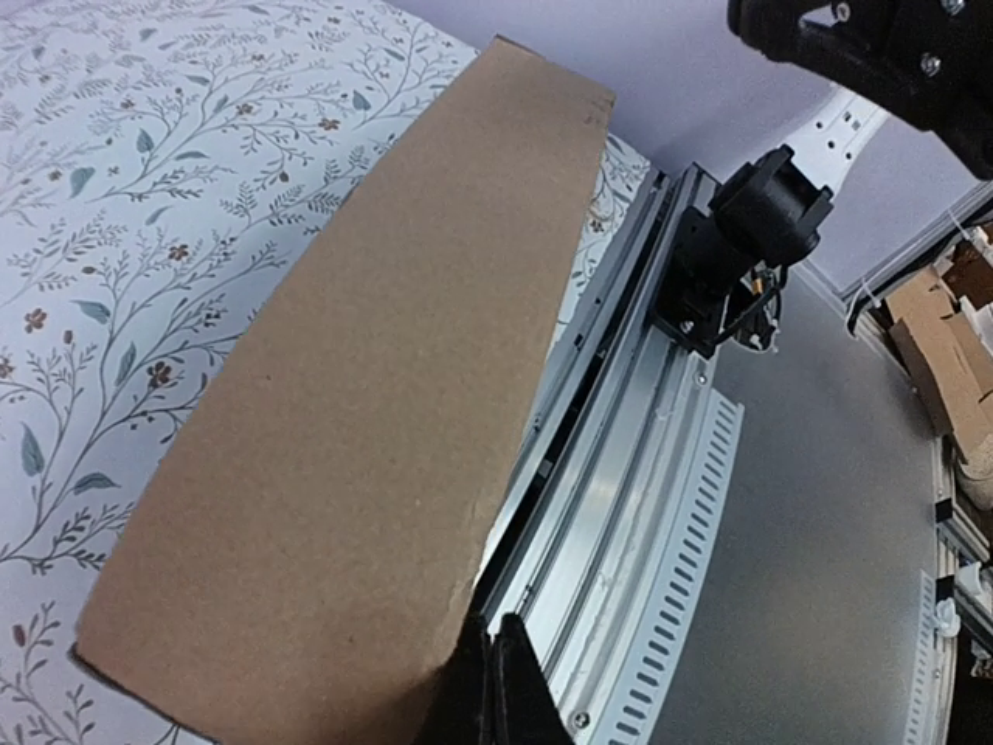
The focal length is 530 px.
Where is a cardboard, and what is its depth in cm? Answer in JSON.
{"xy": [281, 596], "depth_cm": 7.4}
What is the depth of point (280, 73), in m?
0.415
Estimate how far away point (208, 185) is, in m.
0.328
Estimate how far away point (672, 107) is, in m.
0.568
